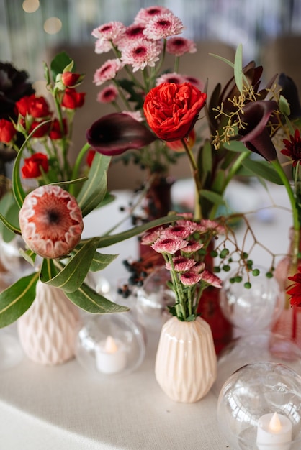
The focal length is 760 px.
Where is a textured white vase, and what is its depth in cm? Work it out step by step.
Position in the image: (186, 360)
Endpoints: (186, 322), (186, 402)
Span in the image = 402 - 322 = 80 px
True span ~ 10.8 cm
Distance = focal length * true span / span in the image = 760 * 10.8 / 80 = 102.6 cm
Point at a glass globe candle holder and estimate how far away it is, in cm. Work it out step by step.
Position in the image: (110, 344)
Endpoints: (77, 343), (145, 346)
Span in the image = sqrt((145 - 77)**2 + (346 - 343)**2) = 68 px
True span ~ 9.9 cm
Distance = focal length * true span / span in the image = 760 * 9.9 / 68 = 110.6 cm
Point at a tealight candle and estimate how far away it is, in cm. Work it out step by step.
Position in the image: (110, 356)
Endpoints: (109, 336), (111, 373)
Span in the image = sqrt((111 - 109)**2 + (373 - 336)**2) = 37 px
True span ~ 5.4 cm
Distance = focal length * true span / span in the image = 760 * 5.4 / 37 = 110.9 cm
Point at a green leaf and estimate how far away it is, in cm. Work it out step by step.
Position in the image: (135, 231)
Endpoints: (98, 245), (180, 216)
Span in the image = sqrt((180 - 98)**2 + (245 - 216)**2) = 87 px
True span ~ 11.9 cm
Distance = focal length * true span / span in the image = 760 * 11.9 / 87 = 104.0 cm
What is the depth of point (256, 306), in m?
1.161
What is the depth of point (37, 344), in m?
1.141
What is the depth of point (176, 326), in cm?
102.8
